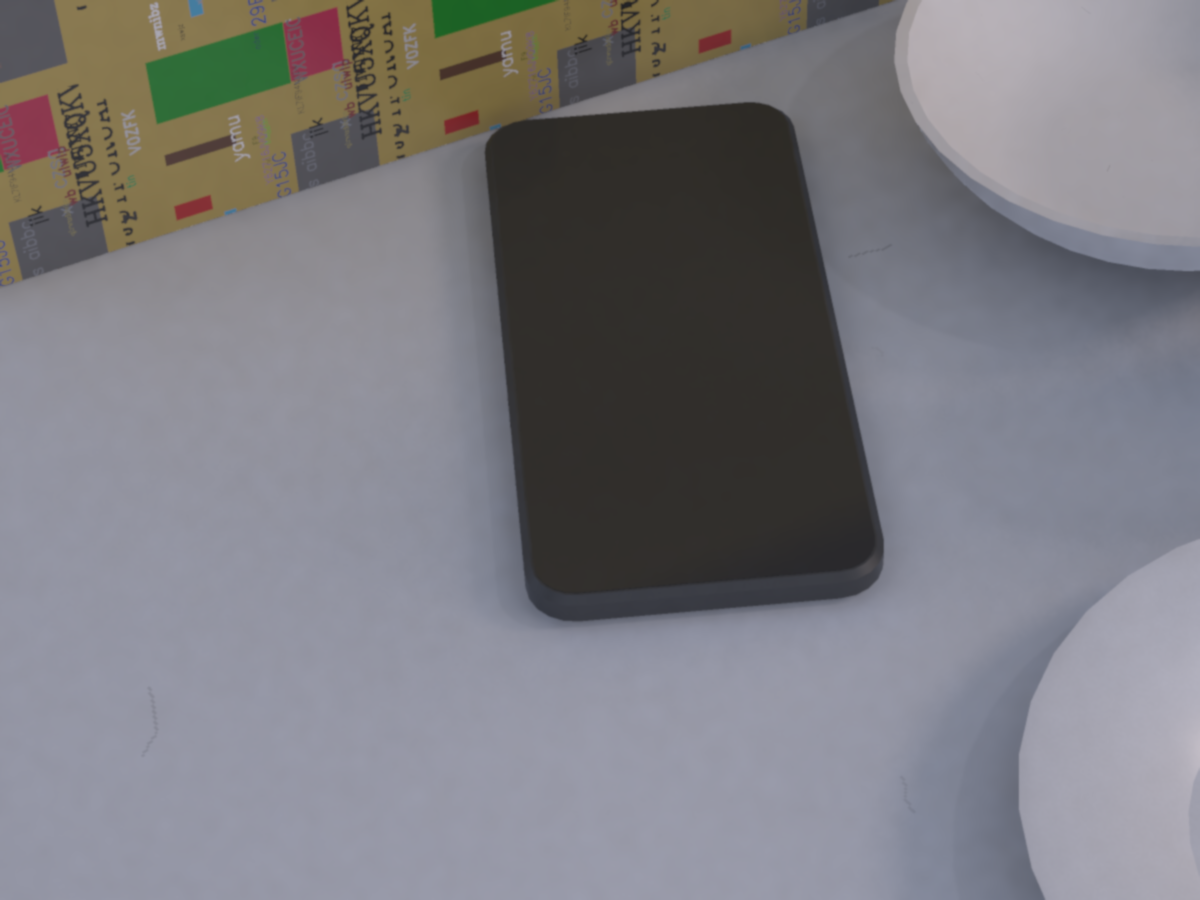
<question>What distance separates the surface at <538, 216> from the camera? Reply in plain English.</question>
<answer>The surface at <538, 216> appears at a camera distance of 63.4 centimeters.</answer>
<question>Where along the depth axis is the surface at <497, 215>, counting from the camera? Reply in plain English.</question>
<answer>The range from the camera to the surface at <497, 215> is 63.5 centimeters.</answer>
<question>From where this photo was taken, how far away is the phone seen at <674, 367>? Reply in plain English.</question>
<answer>The phone seen at <674, 367> sits 59.8 centimeters from the camera.</answer>
